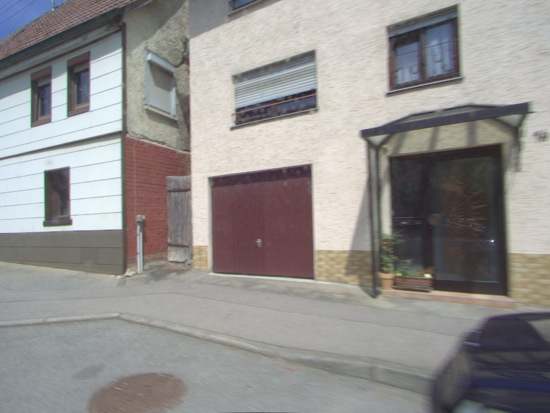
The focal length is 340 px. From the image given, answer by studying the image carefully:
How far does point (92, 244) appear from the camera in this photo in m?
7.26

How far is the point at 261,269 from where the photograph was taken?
22.3ft

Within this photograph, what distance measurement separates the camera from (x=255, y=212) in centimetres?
693

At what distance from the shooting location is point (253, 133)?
6931 millimetres

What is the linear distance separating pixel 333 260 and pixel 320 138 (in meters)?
2.10

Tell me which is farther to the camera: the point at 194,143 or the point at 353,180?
the point at 194,143

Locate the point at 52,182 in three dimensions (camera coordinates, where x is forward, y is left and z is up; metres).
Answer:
(8.17, 5.58, 0.57)

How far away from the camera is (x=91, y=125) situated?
7456mm

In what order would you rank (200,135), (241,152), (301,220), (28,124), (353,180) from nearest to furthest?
1. (353,180)
2. (301,220)
3. (241,152)
4. (200,135)
5. (28,124)

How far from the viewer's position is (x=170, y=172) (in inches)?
324

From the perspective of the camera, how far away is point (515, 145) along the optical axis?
4.85 meters

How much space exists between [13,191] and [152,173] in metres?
4.31

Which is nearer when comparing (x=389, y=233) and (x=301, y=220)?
(x=389, y=233)

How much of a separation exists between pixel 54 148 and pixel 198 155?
12.0 feet

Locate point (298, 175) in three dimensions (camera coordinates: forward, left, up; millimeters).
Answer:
(6512, -451, 566)

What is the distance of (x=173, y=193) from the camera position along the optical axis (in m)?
8.00

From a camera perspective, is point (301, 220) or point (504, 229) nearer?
point (504, 229)

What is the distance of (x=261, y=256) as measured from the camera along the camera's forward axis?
22.4 ft

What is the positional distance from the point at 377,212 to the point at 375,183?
464 millimetres

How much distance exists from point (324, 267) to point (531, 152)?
3.39m

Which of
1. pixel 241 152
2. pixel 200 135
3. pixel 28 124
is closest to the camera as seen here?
pixel 241 152

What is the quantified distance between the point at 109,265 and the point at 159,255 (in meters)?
1.12

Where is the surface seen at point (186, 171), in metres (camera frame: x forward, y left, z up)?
(8.73, 2.32, 0.89)
